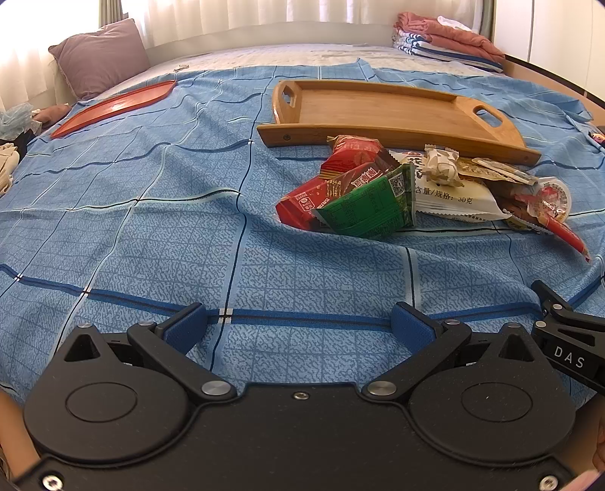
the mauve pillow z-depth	83.4cm
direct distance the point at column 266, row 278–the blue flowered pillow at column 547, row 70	blue flowered pillow not found
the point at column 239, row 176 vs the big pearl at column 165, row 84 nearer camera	can't see any big pearl
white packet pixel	column 454, row 196
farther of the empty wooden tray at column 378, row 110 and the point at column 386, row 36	the point at column 386, row 36
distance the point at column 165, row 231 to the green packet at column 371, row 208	15.3cm
